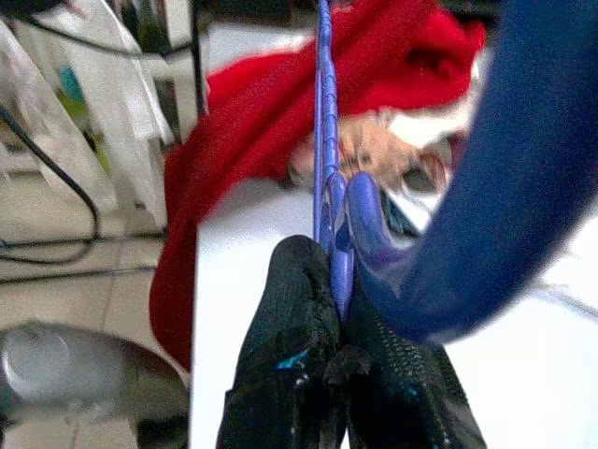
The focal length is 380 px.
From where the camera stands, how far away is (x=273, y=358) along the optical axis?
2.33 inches

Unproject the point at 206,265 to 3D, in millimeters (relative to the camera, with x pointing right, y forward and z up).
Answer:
(-84, 343, -42)

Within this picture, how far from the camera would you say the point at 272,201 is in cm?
40.7

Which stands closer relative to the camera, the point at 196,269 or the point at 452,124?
the point at 196,269

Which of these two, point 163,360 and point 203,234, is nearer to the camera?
point 203,234

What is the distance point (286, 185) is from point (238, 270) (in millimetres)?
125

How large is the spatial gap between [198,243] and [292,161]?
121mm

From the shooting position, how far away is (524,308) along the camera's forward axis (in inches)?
13.52

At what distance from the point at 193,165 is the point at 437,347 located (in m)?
0.352

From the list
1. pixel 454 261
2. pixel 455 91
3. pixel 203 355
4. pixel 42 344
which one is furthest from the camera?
pixel 455 91

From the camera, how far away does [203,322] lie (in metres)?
0.304

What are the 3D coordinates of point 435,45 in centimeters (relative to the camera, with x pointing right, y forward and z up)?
(17.6, 48.2, 22.1)

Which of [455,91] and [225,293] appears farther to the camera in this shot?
[455,91]

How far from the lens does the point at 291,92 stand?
0.335 metres

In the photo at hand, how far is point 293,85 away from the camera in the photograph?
1.094 ft

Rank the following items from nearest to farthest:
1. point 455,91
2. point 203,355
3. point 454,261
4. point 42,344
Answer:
point 454,261
point 203,355
point 42,344
point 455,91

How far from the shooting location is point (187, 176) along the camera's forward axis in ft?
1.295

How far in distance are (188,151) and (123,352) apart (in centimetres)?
25.5

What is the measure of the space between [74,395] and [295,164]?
1.073ft

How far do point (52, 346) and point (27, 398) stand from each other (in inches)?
1.87

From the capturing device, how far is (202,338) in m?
0.294

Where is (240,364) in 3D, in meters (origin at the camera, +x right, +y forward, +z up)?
(-0.010, 0.064, -0.025)

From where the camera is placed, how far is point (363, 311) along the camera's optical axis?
2.63 inches
